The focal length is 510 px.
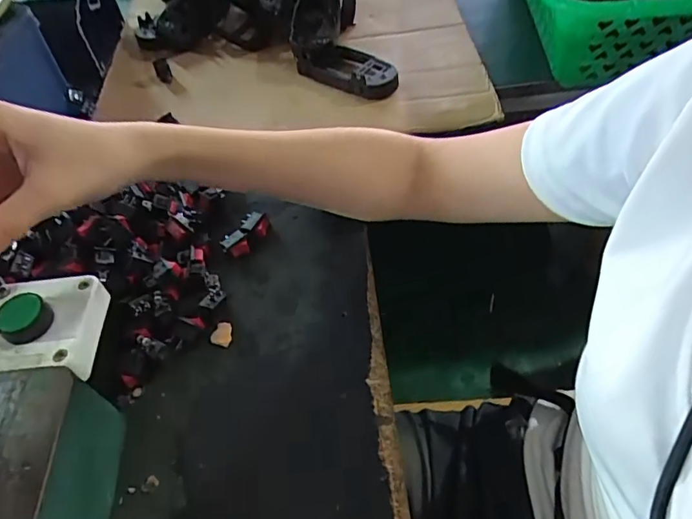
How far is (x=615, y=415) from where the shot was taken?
0.24 m

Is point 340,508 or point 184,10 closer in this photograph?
point 340,508

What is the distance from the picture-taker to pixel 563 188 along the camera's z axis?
29.5 cm

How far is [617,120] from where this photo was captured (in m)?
0.25

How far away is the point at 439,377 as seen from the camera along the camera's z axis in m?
1.05

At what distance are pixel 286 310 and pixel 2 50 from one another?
0.36 m

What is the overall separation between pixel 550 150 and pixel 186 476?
284 mm

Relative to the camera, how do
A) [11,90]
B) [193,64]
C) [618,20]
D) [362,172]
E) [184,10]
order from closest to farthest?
1. [362,172]
2. [618,20]
3. [11,90]
4. [193,64]
5. [184,10]

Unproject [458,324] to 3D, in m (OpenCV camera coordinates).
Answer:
(0.231, 0.133, 1.047)

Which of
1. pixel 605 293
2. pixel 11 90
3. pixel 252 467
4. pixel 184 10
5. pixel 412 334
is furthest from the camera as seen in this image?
pixel 412 334

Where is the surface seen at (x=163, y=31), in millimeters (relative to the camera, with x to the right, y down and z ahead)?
(-201, -251, 561)

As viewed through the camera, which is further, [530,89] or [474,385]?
[474,385]

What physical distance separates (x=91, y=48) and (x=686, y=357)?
0.58 meters

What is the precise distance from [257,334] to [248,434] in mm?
69

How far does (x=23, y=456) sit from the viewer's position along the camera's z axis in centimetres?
24.4

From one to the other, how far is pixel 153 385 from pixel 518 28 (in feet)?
1.69

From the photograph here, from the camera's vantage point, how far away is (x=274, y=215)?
40.7 cm

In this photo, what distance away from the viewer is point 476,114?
1.525 feet

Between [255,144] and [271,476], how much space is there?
0.678ft

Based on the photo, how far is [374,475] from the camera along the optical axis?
0.945 ft

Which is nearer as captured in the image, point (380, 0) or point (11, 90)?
point (11, 90)

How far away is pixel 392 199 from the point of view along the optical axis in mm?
383

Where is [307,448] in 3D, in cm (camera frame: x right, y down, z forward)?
(-2.3, 11.1, 30.0)
